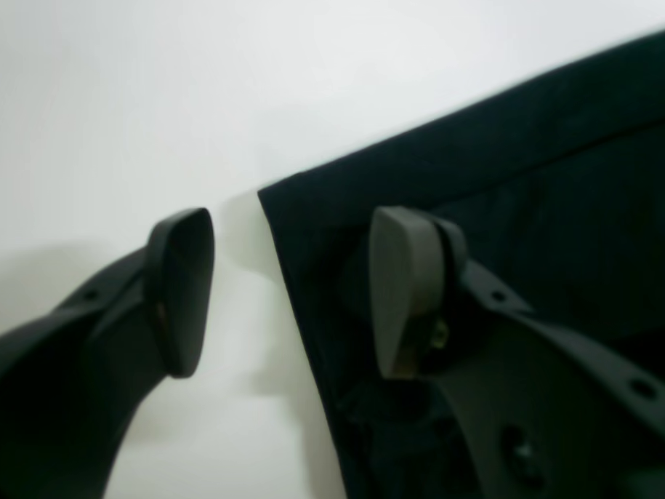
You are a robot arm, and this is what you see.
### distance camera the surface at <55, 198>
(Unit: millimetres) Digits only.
185

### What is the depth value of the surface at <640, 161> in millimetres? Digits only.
160

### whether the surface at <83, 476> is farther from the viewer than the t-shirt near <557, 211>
no

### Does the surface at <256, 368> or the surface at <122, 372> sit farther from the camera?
surface at <256, 368>

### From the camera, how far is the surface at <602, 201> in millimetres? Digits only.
164

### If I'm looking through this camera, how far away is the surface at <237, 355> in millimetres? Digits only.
183

